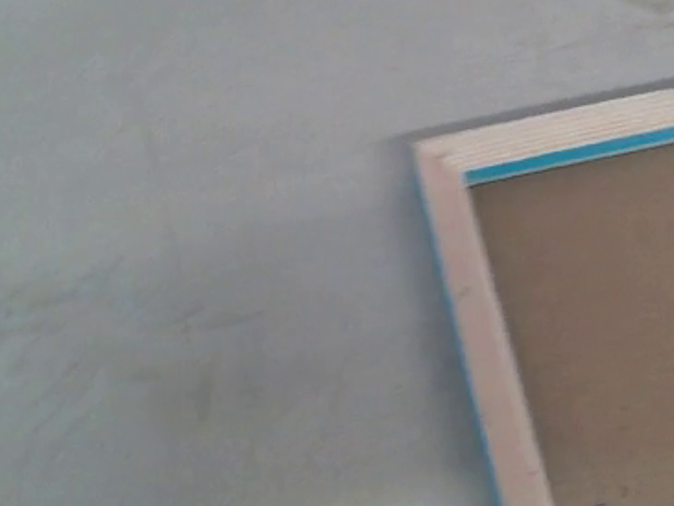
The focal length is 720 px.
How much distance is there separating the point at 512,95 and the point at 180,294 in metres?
0.140

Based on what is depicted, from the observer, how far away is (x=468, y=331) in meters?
0.231

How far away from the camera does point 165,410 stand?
23.5 cm

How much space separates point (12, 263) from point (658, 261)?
22.3cm

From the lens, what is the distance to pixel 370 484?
8.50 inches

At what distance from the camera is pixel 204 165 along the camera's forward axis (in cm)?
27.2

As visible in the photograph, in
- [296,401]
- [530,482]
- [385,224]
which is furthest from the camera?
[385,224]

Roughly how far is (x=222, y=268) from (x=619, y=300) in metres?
0.134

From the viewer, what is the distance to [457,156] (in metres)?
0.258

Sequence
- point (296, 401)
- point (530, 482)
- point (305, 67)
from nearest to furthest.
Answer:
point (530, 482) < point (296, 401) < point (305, 67)

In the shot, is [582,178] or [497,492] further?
[582,178]

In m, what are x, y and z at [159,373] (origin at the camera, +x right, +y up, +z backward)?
(-0.057, -0.040, -0.241)

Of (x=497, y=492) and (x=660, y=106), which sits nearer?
(x=497, y=492)

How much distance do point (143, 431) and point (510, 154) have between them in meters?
0.155

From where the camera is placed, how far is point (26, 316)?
257mm

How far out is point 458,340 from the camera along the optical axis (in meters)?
0.231

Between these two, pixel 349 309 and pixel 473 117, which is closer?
pixel 349 309

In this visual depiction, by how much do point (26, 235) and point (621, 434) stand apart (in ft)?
0.704

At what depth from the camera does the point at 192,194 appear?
26.8 centimetres

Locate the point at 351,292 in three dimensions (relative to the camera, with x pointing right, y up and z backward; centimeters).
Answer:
(0.5, -1.3, -24.3)

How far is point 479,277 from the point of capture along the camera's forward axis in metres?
0.238

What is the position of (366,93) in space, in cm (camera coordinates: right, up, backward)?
(1.2, 6.0, -27.6)

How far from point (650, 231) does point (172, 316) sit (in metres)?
0.164
